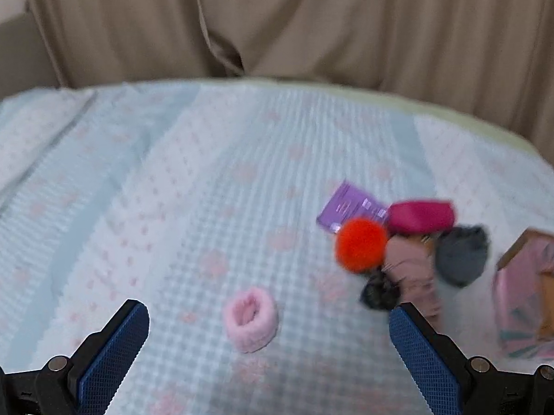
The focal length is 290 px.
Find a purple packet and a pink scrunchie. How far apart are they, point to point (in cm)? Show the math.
Purple packet: pixel (348, 203), depth ≈ 52.7 cm
Pink scrunchie: pixel (251, 314), depth ≈ 36.0 cm
Gap in the image plane ≈ 23.7 cm
Depth gap = 52.7 − 36.0 = 16.7 cm
Total distance = √(gap in the image plane² + depth gap²) = √(23.7² + 16.7²) = 29.0 cm
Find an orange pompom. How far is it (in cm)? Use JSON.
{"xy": [361, 238], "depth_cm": 39.9}
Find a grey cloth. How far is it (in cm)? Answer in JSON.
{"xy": [461, 249], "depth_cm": 36.5}
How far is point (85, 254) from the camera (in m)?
0.454
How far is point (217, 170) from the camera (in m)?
0.604
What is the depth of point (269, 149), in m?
0.654
